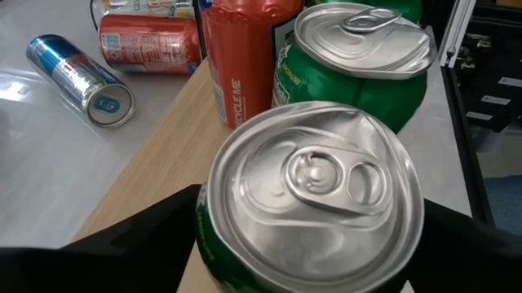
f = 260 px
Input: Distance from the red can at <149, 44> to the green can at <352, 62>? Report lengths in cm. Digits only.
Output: 27.1
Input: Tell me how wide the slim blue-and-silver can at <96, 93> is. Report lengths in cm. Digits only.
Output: 4.7
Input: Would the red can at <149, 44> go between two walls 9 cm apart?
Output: Yes
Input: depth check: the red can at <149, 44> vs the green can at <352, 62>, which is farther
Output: red can
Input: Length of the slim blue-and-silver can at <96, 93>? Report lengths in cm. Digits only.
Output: 13.5
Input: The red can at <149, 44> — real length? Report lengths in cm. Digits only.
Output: 11.3
